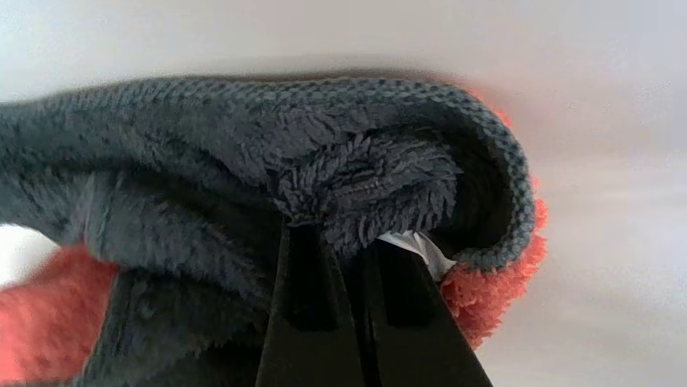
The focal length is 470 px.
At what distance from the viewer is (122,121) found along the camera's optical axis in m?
0.113

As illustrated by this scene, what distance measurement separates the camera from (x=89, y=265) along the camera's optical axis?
0.125m

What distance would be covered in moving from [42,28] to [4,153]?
3.4 cm

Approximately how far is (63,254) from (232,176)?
5.8cm

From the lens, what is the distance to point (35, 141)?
113 millimetres

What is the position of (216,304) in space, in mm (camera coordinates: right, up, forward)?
(-33, -29, 118)

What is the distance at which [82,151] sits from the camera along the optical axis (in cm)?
11.7

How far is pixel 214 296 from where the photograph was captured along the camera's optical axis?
11.9cm

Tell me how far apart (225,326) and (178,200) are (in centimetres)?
3.5

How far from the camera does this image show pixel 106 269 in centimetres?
12.5

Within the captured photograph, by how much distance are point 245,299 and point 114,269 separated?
0.040m

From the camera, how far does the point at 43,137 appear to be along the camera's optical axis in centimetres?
11.3

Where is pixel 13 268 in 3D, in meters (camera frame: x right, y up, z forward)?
(-0.103, -0.023, 0.136)

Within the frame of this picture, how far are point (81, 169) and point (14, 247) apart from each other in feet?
0.136

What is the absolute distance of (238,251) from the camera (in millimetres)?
116

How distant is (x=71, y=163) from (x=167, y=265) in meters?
0.038

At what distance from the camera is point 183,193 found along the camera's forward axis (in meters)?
0.120

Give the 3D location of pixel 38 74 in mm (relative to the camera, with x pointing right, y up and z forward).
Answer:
(-79, 31, 114)
